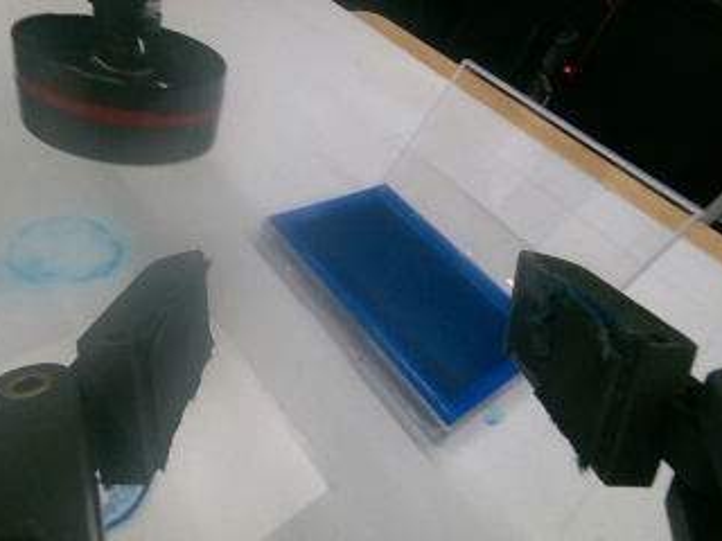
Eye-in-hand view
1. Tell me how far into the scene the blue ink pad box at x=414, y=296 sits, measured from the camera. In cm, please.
I'd say 23.8 centimeters.
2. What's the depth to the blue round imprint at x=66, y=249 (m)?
That's 0.229 meters.
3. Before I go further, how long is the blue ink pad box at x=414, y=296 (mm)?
It comes to about 129 millimeters.
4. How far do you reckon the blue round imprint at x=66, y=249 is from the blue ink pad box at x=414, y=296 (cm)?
Roughly 16.6 centimeters.
